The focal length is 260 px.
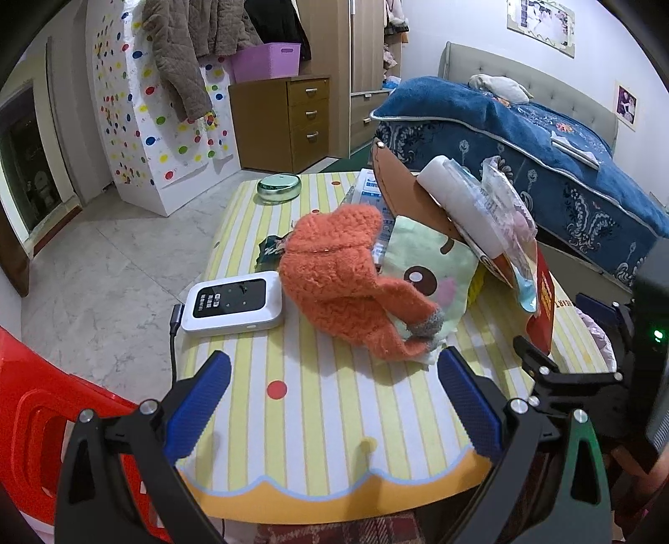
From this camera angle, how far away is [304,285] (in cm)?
17.6

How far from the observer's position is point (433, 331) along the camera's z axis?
0.170 metres

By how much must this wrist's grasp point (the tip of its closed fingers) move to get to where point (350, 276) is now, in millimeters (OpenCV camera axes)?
(10, -38, 24)

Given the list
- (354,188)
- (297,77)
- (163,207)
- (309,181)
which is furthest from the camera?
(163,207)

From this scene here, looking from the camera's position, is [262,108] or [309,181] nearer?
[309,181]

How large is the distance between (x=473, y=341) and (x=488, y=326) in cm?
2.8

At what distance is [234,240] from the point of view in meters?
0.308

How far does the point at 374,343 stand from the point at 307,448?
88mm

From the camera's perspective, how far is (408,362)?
193mm

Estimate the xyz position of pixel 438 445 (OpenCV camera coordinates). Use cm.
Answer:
(7.4, 11.5, 14.5)

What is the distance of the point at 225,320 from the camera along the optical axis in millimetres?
202

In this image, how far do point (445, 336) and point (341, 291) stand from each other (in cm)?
9.8

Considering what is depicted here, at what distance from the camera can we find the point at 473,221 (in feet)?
0.624

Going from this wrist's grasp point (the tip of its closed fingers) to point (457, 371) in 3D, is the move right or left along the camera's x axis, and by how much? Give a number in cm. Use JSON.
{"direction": "right", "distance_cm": 4.9}

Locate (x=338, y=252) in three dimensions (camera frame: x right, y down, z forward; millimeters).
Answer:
(3, -19, 163)

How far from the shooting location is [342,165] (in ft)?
4.909

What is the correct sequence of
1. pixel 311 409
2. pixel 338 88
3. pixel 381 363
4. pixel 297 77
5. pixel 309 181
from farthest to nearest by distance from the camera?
1. pixel 338 88
2. pixel 297 77
3. pixel 309 181
4. pixel 381 363
5. pixel 311 409

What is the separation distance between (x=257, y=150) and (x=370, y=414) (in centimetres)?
159.3

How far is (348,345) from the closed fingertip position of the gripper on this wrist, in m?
0.077

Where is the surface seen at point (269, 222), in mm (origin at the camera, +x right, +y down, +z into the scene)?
(-86, -81, 332)

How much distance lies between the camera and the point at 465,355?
195 mm

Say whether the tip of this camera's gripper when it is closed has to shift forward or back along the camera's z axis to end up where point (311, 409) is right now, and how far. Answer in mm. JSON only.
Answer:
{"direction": "forward", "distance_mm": 38}

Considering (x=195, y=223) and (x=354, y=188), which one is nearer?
(x=354, y=188)

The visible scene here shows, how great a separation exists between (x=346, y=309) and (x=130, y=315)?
3.155ft

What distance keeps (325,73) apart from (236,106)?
57.0cm

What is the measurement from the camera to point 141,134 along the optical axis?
2.710 feet

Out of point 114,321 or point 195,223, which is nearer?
point 114,321
